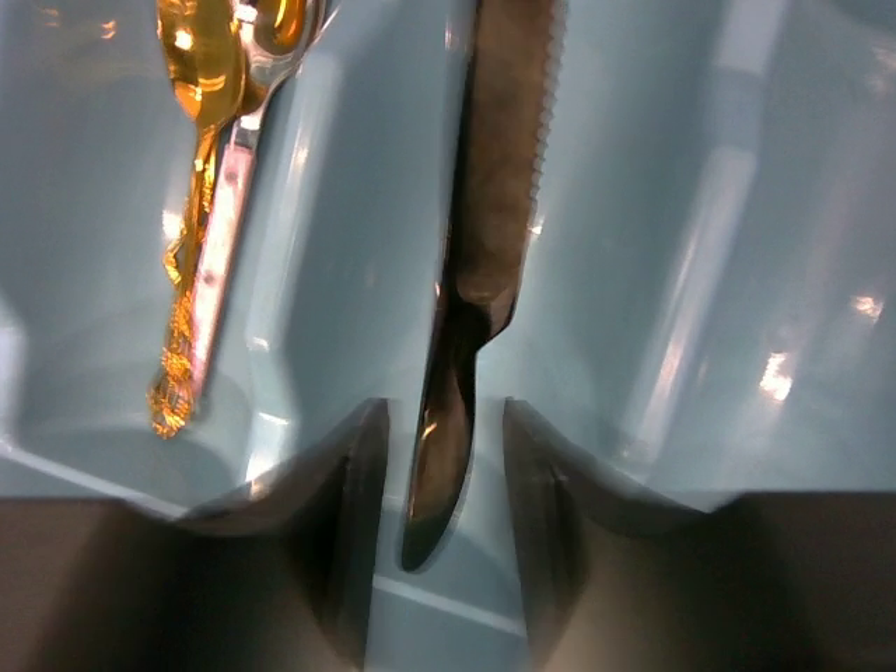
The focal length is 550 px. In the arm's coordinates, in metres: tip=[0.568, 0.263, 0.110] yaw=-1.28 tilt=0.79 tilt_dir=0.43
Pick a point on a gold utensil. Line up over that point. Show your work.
Gold utensil: at (198, 28)
Where the gripper would land: (473, 370)
Gap right in the picture ≈ -0.106 m
Gap up in the picture ≈ 0.136 m
Picture right, in the arm's axes = (cos(yaw), sin(yaw)) = (cos(-1.28), sin(-1.28)) = (0.287, -0.958)
Picture up, in the arm's axes = (-sin(yaw), cos(yaw)) = (0.958, 0.287)
Move = gap right × picture right + gap up × picture up = -0.106 × (0.287, -0.958) + 0.136 × (0.958, 0.287) = (0.100, 0.141) m
New position = tip + move = (0.568, 0.263) + (0.100, 0.141) = (0.668, 0.404) m
Distance to move = √(0.100² + 0.141²) = 0.173 m
Lined up before moving (within 0.02 m)? 0.173 ≥ 0.02, so no
